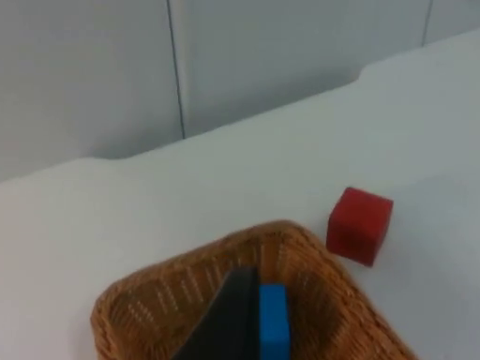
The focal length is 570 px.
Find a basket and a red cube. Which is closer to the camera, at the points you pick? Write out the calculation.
Basket: at (144, 315), depth: about 47.2 cm
Red cube: at (359, 218), depth: about 53.7 cm
Depths: 47.2 < 53.7
Answer: basket
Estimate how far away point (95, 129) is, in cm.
67.1
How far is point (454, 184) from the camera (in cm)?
64.9
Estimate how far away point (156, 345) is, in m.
0.476
